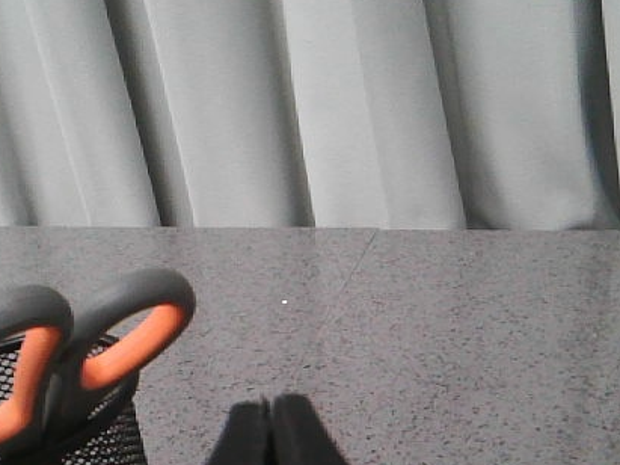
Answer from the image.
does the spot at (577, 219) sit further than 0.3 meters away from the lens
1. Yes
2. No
1
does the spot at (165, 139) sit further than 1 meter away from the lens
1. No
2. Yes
1
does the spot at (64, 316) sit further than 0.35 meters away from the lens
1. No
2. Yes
1
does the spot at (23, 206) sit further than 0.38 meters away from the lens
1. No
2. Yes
2
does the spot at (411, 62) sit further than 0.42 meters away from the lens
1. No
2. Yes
2
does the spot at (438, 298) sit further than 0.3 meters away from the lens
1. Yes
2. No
1
